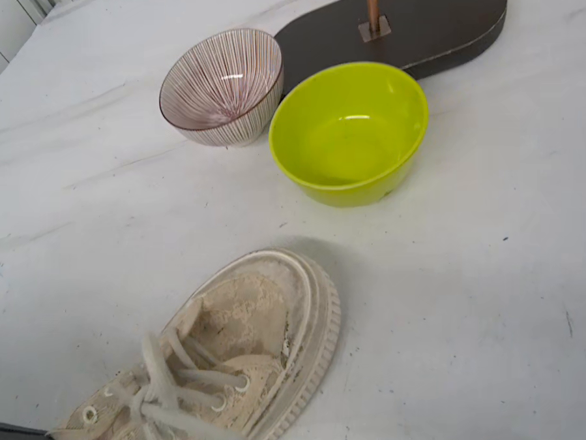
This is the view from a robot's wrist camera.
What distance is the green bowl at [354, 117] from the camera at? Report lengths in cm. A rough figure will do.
Around 37 centimetres
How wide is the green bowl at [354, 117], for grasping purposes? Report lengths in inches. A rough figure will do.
Around 4 inches
